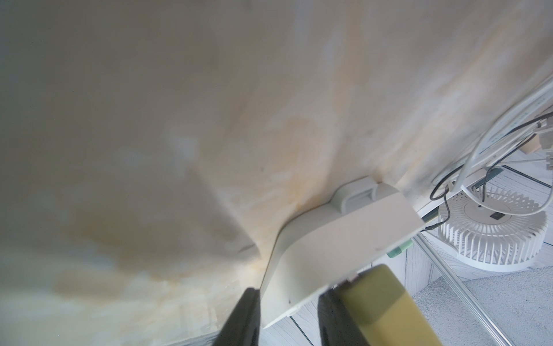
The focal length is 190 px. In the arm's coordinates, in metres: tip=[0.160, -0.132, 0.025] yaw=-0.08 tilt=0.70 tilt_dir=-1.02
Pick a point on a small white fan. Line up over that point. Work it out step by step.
Small white fan: pixel (496, 242)
Going straight down, the gripper lands at: (280, 288)
Gap right in the picture ≈ 0.325 m
Gap up in the picture ≈ -0.189 m (measured in the arm's xy plane; from this camera angle, the point appears above the landing spot)
Picture right, in the arm's axes = (cos(yaw), sin(yaw)) = (cos(-0.08), sin(-0.08)) = (0.997, -0.080)
Picture up, in the arm's axes = (-sin(yaw), cos(yaw)) = (0.080, 0.997)
Move = gap right × picture right + gap up × picture up = 0.325 × (0.997, -0.080) + (-0.189) × (0.080, 0.997) = (0.309, -0.214) m
Goal = tip + move = (0.160, -0.132) + (0.309, -0.214) = (0.469, -0.346) m
Length of the move = √(0.309² + (-0.214)²) = 0.376 m
Lined up already (within 0.02 m)? 0.376 ≥ 0.02, so no
